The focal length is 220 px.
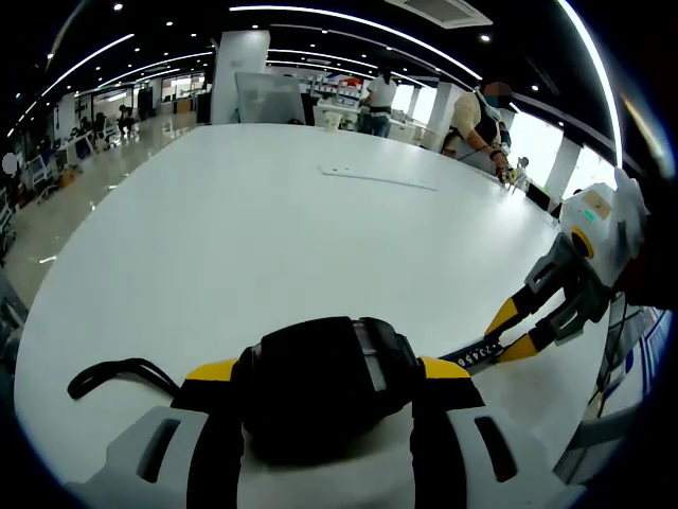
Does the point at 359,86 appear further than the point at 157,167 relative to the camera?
Yes

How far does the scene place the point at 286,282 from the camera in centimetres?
20.9

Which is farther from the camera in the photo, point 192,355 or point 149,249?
point 149,249

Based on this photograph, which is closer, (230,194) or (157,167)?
(230,194)

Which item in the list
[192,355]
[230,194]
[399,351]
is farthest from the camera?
[230,194]

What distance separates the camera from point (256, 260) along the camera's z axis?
22.3 centimetres

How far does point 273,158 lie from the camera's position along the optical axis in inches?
18.38

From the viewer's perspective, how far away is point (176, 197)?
0.286 meters

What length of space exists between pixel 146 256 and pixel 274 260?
15.6 centimetres

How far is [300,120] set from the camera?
1097 millimetres

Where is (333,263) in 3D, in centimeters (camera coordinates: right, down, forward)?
(-0.1, 0.5, 24.1)

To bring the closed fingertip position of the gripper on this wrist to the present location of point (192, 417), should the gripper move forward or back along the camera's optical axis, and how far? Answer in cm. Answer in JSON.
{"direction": "back", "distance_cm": 6.4}

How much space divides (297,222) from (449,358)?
0.771 feet

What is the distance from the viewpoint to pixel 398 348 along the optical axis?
85mm

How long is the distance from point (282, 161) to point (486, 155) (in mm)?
1335

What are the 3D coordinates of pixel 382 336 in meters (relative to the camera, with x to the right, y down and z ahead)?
(0.020, 0.031, 0.085)

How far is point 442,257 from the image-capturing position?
0.292m

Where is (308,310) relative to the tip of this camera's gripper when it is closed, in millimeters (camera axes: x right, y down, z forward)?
(-25, -14, 76)

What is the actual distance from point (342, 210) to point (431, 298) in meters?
0.183

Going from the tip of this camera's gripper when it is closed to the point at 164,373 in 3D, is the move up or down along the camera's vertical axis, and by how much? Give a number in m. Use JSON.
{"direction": "down", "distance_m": 0.021}

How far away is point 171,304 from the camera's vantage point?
0.524 ft

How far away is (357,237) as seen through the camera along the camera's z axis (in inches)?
11.27

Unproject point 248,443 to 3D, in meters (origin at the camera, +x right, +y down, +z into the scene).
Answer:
(-0.054, 0.117, 0.098)

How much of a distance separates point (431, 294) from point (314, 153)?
1.551 feet

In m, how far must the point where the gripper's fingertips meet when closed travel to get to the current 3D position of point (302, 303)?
0.088

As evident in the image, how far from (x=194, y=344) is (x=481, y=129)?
1649 mm

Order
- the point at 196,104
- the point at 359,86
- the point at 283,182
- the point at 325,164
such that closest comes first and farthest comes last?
the point at 283,182 → the point at 325,164 → the point at 196,104 → the point at 359,86
